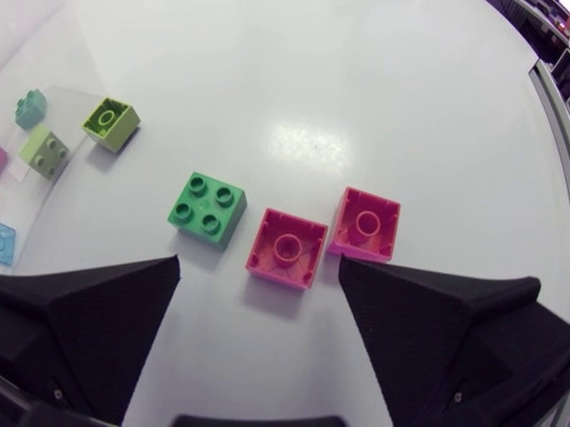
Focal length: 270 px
Give the 3D distance separating the lime brick seen at x=112, y=122 and the green brick seen at x=207, y=208. [cm] Tell me briefly.
10.1 cm
Measure how far pixel x=204, y=278 and pixel x=268, y=90 are from each other. [cm] Answer in a sentence.
They're about 14.0 cm apart.
does the camera sit more than 20 cm from the green brick seen at x=207, y=208
No.
Measure how much further back pixel x=282, y=10 is relative to pixel x=268, y=90. [cm] Tell me briefly.
Estimated 4.5 cm.
How far does pixel x=204, y=278 lie from the point of view of this shot? [cm] Tell me briefly.
14.1 cm.
Report the depth value at the lime brick seen at x=112, y=122. [cm] Tell me briefly.
15.1 cm from the camera.
From the camera, how far is pixel x=423, y=154? [cm] Tell me briefly.
17.4 cm, roughly.
